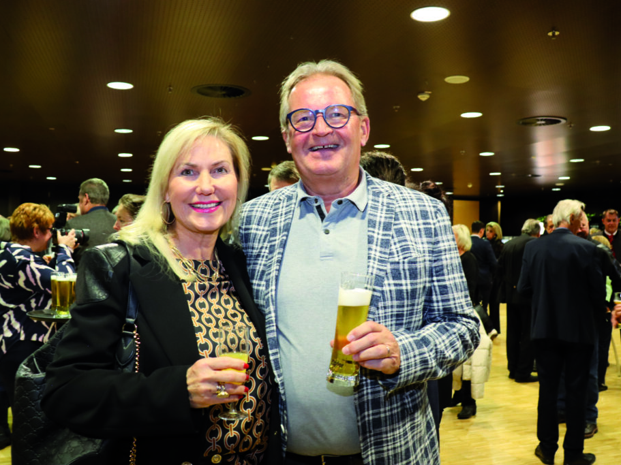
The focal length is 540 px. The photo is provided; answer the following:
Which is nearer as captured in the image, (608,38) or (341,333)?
(341,333)

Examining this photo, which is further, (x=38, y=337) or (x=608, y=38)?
(x=608, y=38)

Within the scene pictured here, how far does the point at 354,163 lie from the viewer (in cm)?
170

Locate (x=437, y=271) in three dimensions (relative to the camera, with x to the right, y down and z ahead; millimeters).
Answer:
(374, 115, 1604)

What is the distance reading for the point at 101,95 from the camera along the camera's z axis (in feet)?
21.7

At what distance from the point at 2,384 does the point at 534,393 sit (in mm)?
5207

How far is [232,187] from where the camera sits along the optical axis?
1.58m

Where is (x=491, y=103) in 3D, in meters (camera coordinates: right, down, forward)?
(2.27, -1.62, 6.85)

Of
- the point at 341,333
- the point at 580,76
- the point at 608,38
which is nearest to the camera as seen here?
the point at 341,333

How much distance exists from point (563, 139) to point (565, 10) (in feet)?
19.3

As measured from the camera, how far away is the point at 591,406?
480cm

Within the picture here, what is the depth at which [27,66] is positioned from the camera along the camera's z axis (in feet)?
18.0

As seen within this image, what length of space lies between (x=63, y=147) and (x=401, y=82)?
7414 mm

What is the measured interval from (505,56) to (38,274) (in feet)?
14.2

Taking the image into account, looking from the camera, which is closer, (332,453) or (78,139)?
(332,453)

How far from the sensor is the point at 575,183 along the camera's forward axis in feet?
55.3

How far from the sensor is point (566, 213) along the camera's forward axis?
4401 mm

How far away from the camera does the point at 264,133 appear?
902 cm

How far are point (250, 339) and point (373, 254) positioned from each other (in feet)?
1.39

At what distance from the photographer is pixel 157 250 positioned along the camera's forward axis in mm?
1467

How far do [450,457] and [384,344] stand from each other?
11.2 ft

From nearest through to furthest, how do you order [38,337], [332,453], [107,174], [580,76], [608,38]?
1. [332,453]
2. [38,337]
3. [608,38]
4. [580,76]
5. [107,174]

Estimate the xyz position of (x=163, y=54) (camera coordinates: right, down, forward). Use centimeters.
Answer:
(-136, -165, 503)
